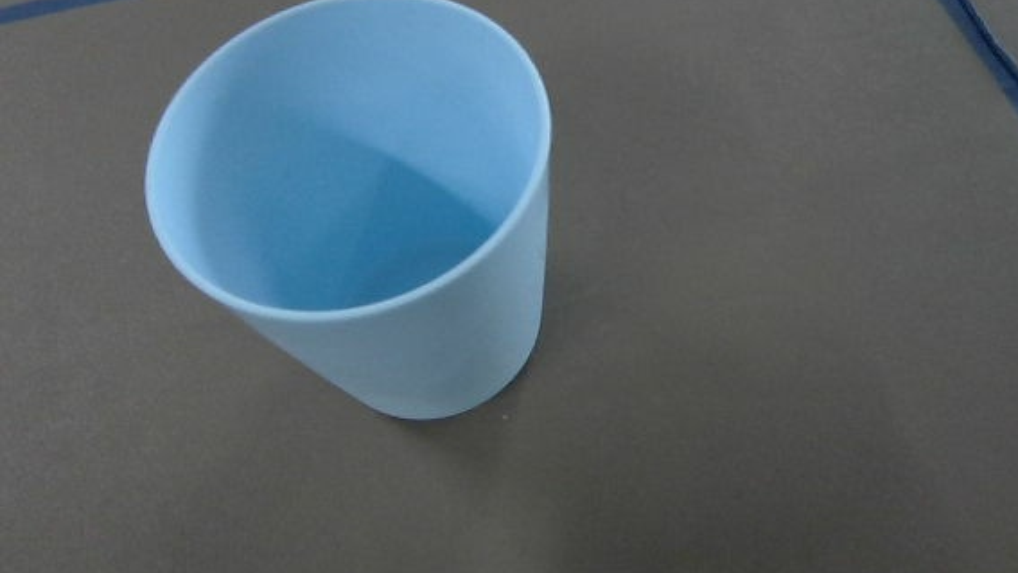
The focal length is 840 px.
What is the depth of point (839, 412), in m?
0.206
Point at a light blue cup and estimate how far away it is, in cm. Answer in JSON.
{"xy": [345, 187], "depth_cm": 20.5}
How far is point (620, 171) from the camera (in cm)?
25.1
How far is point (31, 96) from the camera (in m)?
0.285
